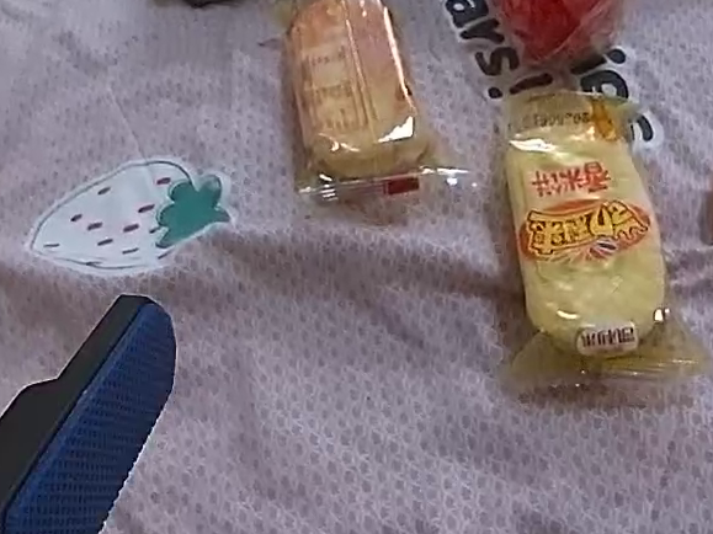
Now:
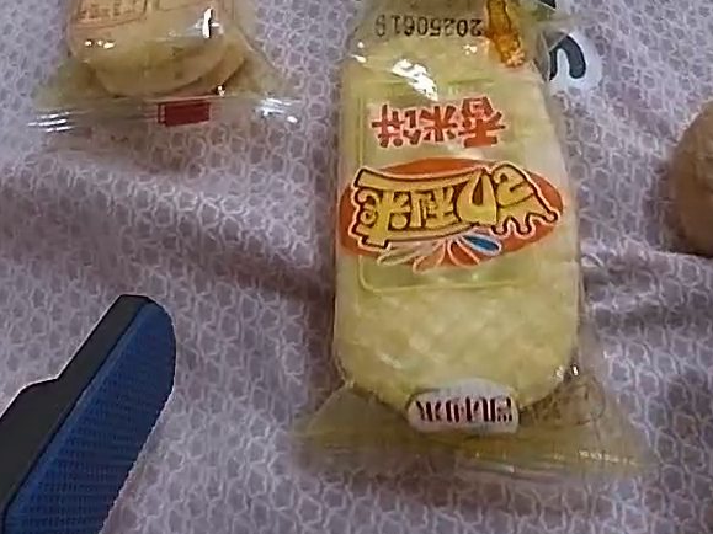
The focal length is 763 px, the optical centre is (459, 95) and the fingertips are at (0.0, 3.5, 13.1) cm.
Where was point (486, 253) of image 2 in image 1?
[609, 251]
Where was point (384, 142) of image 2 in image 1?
[540, 193]
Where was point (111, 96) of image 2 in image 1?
[348, 179]
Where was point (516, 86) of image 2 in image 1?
[614, 153]
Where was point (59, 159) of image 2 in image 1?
[316, 223]
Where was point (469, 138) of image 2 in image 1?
[591, 187]
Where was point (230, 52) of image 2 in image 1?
[425, 144]
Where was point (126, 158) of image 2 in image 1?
[356, 218]
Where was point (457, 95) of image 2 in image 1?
[580, 161]
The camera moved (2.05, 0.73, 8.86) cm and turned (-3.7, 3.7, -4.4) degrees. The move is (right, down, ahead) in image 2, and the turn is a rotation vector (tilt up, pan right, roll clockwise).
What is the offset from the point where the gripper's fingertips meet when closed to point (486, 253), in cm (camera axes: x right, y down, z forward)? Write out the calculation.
Match in image 1: (609, 251)
Lens distortion: too large to triangulate
Depth ~ 11.6 cm
Right of the camera = (x - centre x) * depth / focal length = (486 - 459) * 11.6 / 763 = 0.4 cm
Down from the camera = (y - centre y) * depth / focal length = (253 - 95) * 11.6 / 763 = 2.4 cm
Offset = (right, down, depth) - fingertips = (0.4, 2.4, 11.6) - (0.0, 3.5, 13.1) = (0.4, -1.1, -1.5) cm
Would the fingertips close on that exact spot? maybe
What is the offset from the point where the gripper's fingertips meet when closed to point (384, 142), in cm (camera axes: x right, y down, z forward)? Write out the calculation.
Match in image 1: (540, 193)
Lens distortion: small
With the camera's turn undone = (540, 193) rotated by (3.7, -3.7, 4.4) degrees = (484, 147)
Shift in x = 484 - 384 = 100 px
Pixels from centre = 484 - 459 = 25 px
Depth = (focal length * move right - pixels from centre * move ahead) / shift = (763 * 2.05 - 25 * 8.86) / 100 = (1564.15 - 221.5) / 100 = 1342.65 / 100 = 13.4 cm
Right of the camera = (x - centre x) * depth / focal length = (384 - 459) * 13.4 / 763 = -1.3 cm
Down from the camera = (y - centre y) * depth / focal length = (142 - 95) * 13.4 / 763 = 0.8 cm
Offset = (right, down, depth) - fingertips = (-1.3, 0.8, 13.4) - (0.0, 3.5, 13.1) = (-1.3, -2.7, 0.3) cm
Would the fingertips close on that exact spot? no
